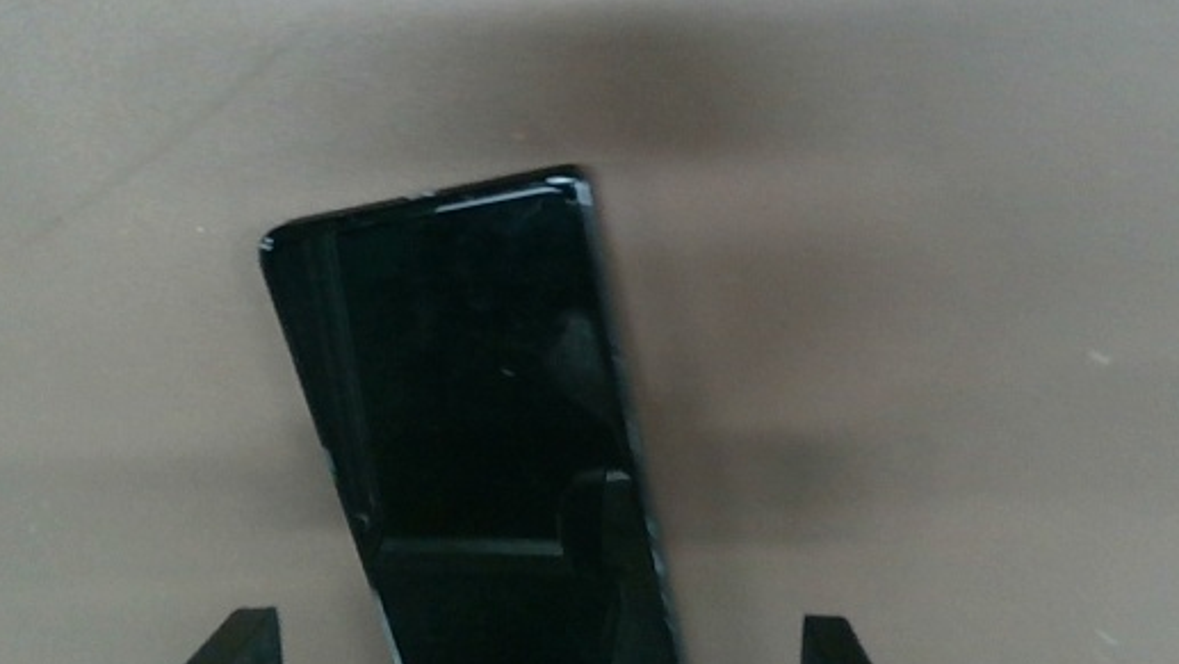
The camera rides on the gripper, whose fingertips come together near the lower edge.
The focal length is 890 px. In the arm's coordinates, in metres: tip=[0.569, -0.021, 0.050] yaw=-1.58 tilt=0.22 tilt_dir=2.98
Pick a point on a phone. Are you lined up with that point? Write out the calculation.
Phone: at (477, 473)
Spot straight below the gripper: (565, 509)
Error right in the picture ~ -0.020 m
Error up in the picture ~ 0.009 m
Picture right, in the arm's axes = (cos(yaw), sin(yaw)) = (cos(-1.58), sin(-1.58)) = (-0.009, -1.000)
Picture up, in the arm's axes = (-sin(yaw), cos(yaw)) = (1.000, -0.009)
Move = error right * picture right + error up * picture up = -0.020 * (-0.009, -1.000) + 0.009 * (1.000, -0.009) = (0.009, 0.020) m
Goal = tip + move = (0.569, -0.021) + (0.009, 0.020) = (0.578, -0.001) m
Length of the move = sqrt(0.009**2 + 0.020**2) = 0.022 m
Lined up (within 0.02 m)? 0.022 >= 0.02, so no
